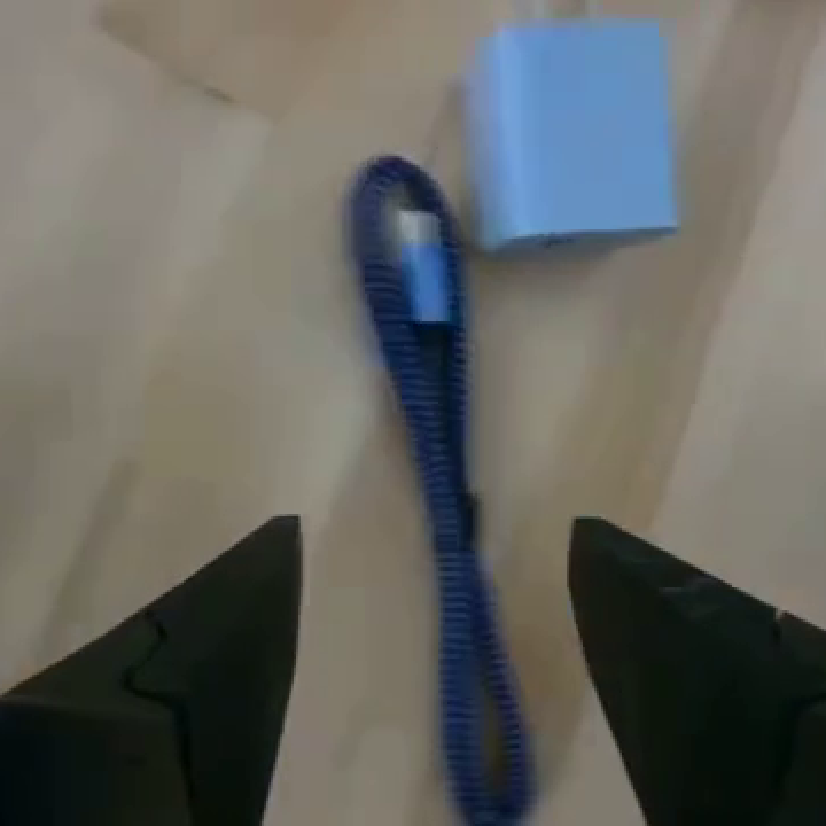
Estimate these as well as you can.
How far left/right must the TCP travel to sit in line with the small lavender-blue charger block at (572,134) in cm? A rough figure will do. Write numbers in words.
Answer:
Right three centimetres
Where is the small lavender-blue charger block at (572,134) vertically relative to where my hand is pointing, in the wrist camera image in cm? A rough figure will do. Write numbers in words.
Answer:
Up six centimetres
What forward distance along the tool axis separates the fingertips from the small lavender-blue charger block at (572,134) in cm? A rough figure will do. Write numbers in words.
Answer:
Seven centimetres
